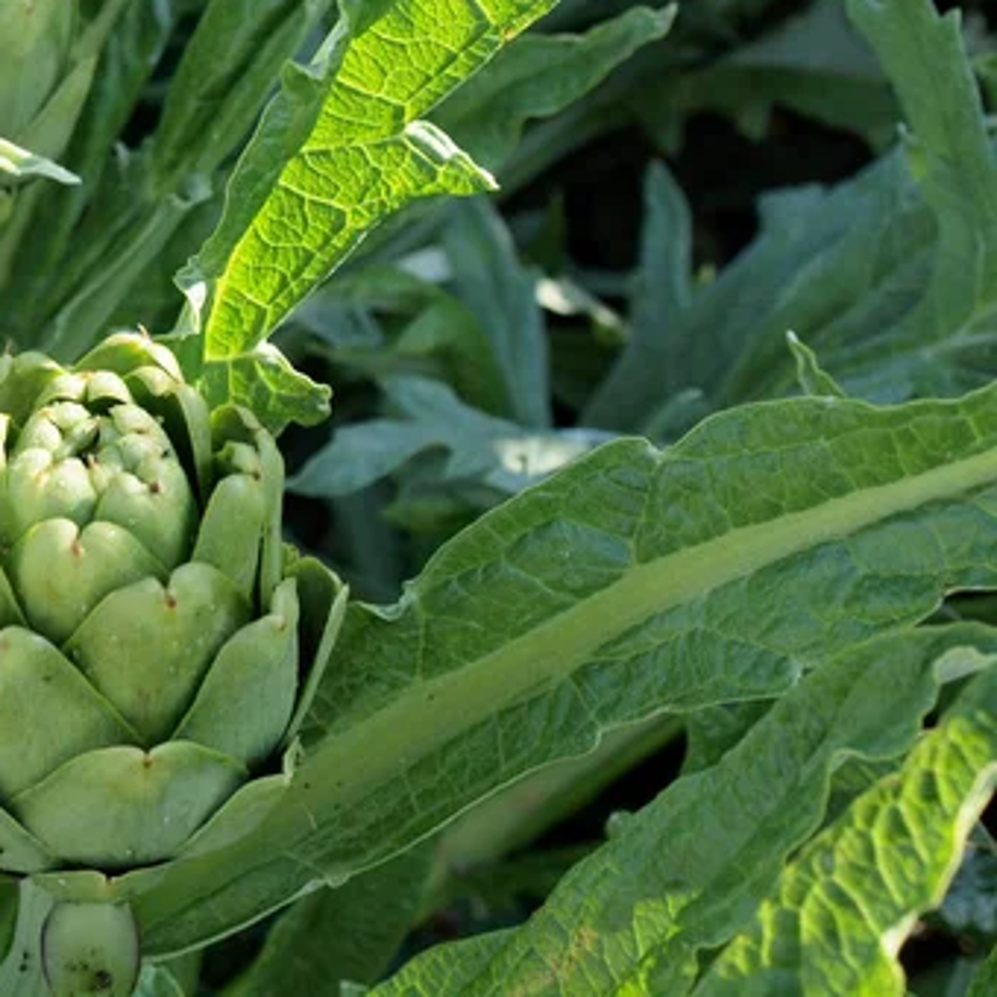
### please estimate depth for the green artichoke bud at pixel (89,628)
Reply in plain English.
It's 63.3 cm away.

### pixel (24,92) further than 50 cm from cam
yes

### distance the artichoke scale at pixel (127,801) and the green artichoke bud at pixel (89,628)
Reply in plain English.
About 3.2 cm.

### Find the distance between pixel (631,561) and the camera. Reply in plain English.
About 68.4 cm from the camera.

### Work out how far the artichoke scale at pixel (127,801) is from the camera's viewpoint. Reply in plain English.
About 64.0 cm from the camera.

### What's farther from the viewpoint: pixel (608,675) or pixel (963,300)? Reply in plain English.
Pixel (963,300) is the more distant one.

